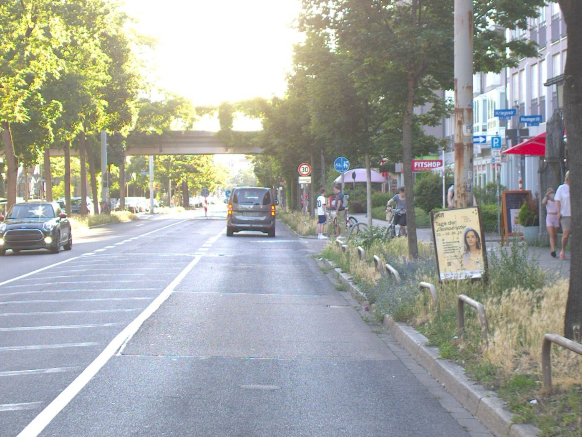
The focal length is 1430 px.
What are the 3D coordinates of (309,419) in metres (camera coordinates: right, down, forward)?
(0.13, 1.40, 10.04)

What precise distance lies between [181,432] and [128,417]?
0.82 meters

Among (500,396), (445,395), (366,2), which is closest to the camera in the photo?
(500,396)

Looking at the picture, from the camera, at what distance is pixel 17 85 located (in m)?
47.6

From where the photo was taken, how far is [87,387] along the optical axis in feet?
37.8

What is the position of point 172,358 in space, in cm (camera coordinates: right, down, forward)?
(-115, 134, 1386)

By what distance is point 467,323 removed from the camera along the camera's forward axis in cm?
1489

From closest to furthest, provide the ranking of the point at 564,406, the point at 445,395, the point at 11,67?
the point at 564,406, the point at 445,395, the point at 11,67

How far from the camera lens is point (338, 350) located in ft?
48.5

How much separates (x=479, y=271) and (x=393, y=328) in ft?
4.19

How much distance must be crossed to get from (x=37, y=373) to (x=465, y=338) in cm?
429

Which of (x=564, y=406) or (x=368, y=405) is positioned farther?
(x=368, y=405)

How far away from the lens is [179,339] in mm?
15608

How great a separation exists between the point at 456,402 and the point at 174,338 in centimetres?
512

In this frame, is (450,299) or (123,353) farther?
(450,299)

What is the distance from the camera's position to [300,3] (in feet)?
81.8

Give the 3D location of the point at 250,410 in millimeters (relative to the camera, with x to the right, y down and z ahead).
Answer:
(-297, 1387, 10411)

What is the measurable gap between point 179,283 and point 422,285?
8.91 meters

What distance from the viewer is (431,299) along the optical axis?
53.9 feet

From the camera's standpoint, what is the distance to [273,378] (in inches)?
490

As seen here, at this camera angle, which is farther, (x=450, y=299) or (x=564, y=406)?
(x=450, y=299)

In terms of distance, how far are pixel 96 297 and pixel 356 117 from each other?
1184 cm

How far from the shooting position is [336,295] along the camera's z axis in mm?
23328
